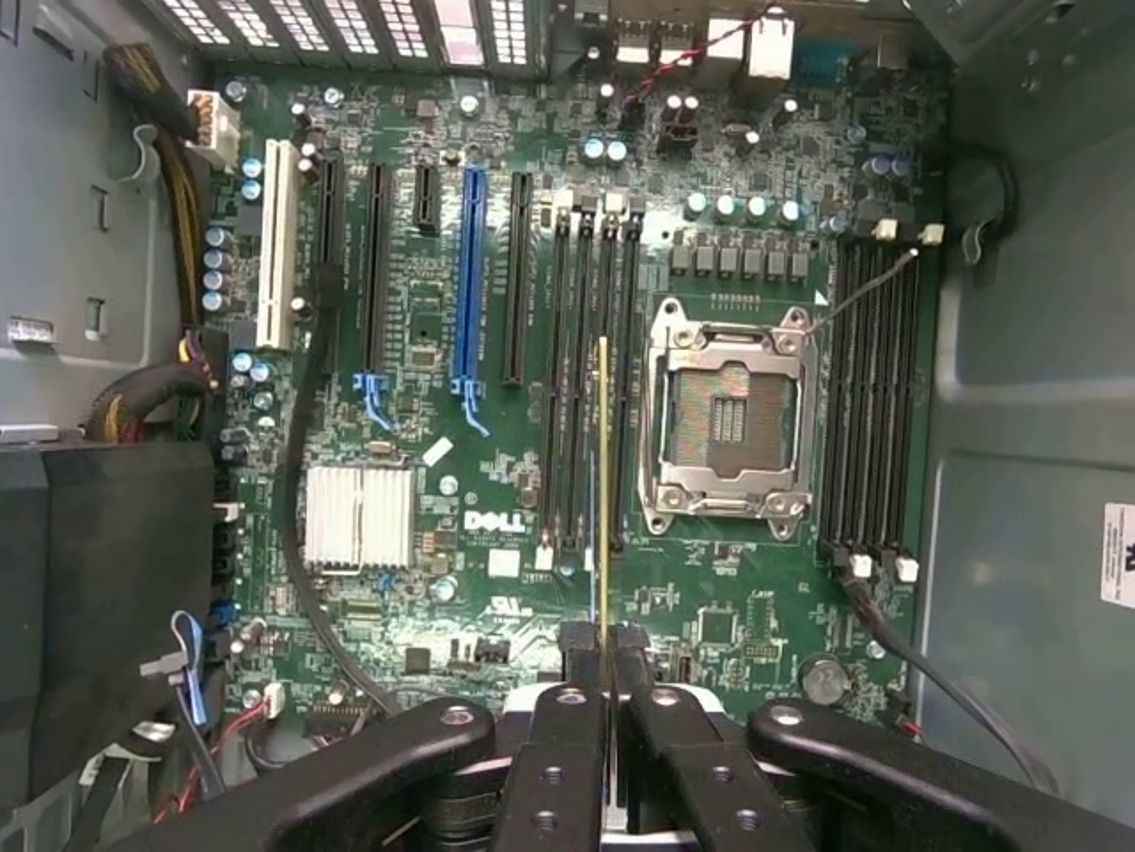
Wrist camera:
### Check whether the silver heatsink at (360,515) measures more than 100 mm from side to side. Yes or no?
no

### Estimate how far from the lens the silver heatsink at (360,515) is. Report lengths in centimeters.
30.0 cm

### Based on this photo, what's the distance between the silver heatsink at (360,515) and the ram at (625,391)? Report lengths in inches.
5.0 in

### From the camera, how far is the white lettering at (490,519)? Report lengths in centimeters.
30.7 cm

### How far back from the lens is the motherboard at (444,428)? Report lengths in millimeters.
306 mm

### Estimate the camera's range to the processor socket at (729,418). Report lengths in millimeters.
306 mm

